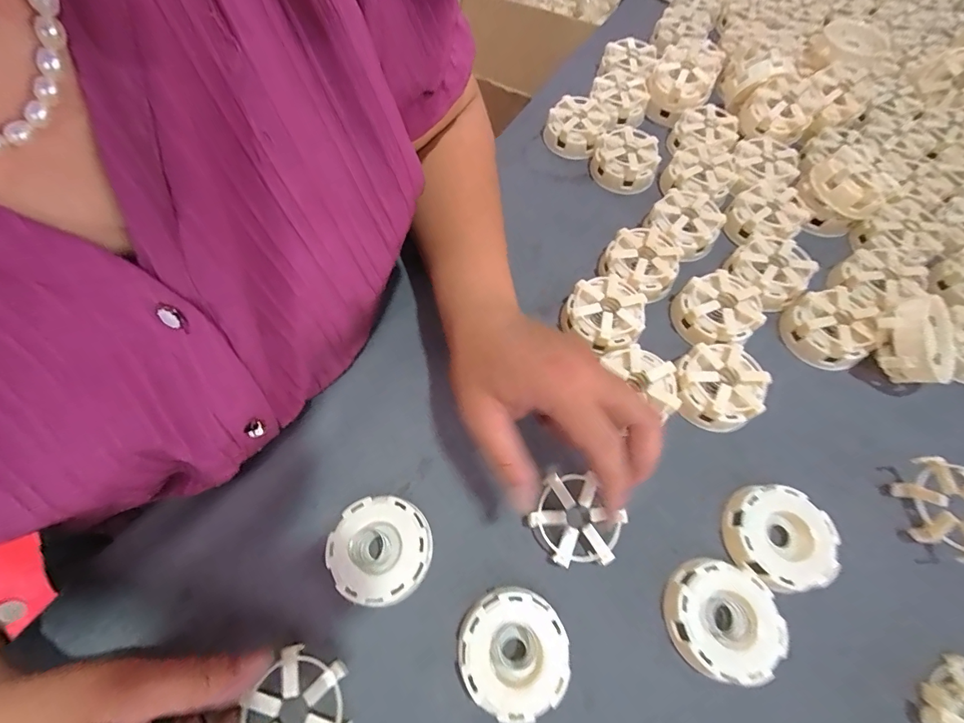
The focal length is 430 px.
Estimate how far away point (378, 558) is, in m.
0.271
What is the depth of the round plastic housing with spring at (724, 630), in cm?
26.6
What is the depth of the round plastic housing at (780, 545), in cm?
28.9
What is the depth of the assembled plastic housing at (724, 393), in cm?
33.4
